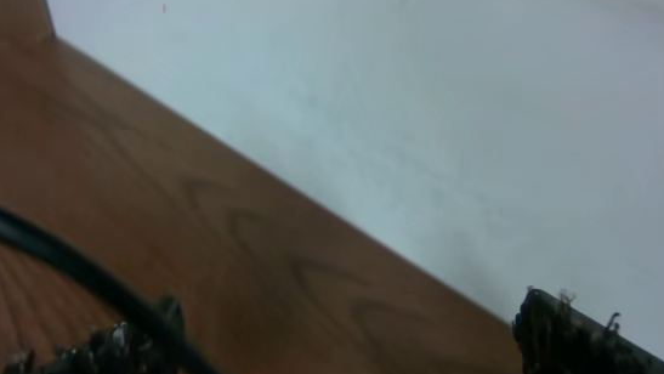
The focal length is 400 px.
Query: What depth would a depth sensor at the camera report for the point at (329, 215)? Reply in plain English.
Result: In camera coordinates, the point at (329, 215) has a depth of 0.559 meters.
Query: Which one is more in the foreground, the point at (623, 56) or the point at (528, 237)? Reply in plain English.
Result: Comparing the point at (623, 56) with the point at (528, 237), the nearer to the camera is the point at (623, 56).
Query: So how far is the point at (542, 282) from the point at (329, 215)? Reply in plain English.
Result: Going straight from the point at (542, 282) to the point at (329, 215) covers 0.278 meters.
Query: Ranking the point at (542, 282) and the point at (41, 64) by distance from the camera, which comes out farther? Reply in plain English.
Result: Of the point at (542, 282) and the point at (41, 64), the more remote from the camera is the point at (41, 64).
